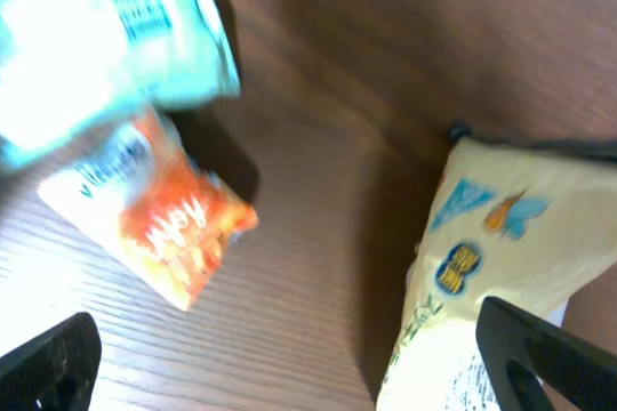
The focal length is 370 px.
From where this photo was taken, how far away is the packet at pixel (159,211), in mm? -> 138
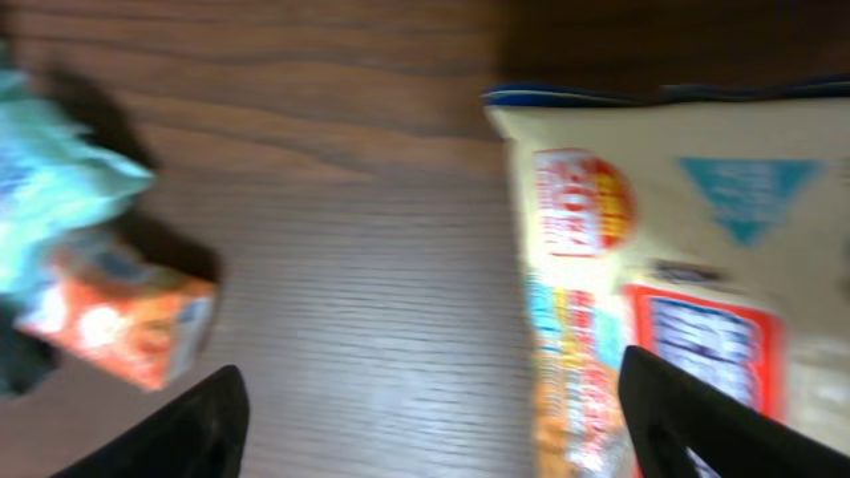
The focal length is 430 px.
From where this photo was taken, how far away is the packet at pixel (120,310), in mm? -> 187
